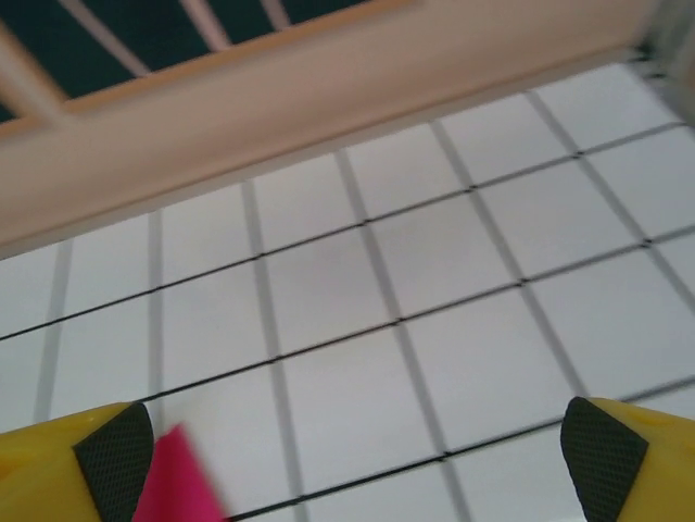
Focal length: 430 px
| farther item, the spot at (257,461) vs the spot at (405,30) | spot at (405,30) |
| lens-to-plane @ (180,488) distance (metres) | 0.298 |
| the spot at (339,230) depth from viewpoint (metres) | 0.388 |
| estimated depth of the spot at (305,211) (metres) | 0.405 |
